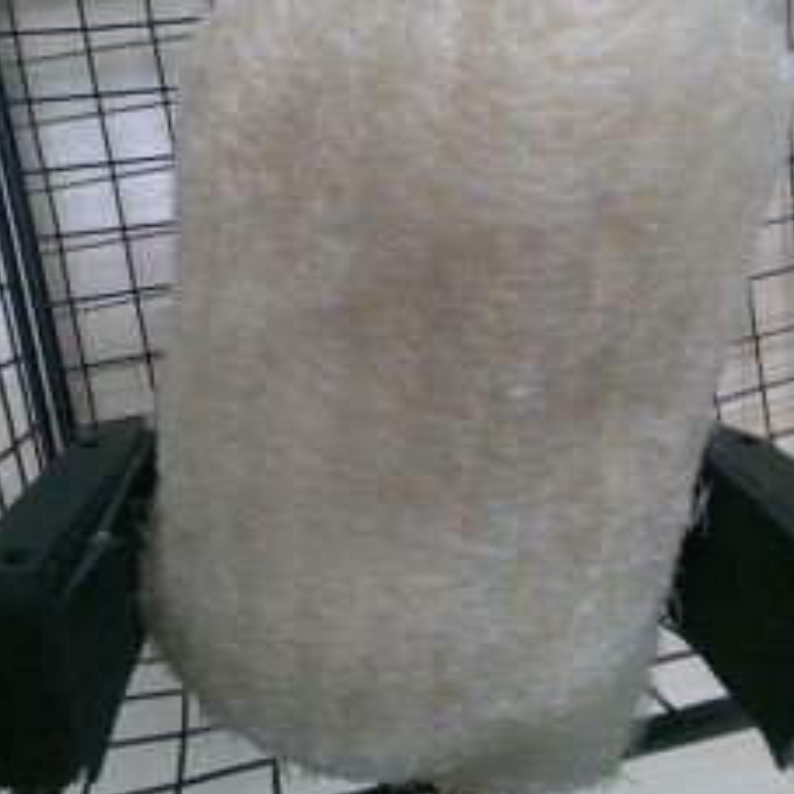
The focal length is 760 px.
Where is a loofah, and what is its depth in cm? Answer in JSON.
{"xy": [477, 169], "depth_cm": 5.8}
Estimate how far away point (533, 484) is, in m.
0.067
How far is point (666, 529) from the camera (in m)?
0.073
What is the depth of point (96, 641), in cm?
7.3
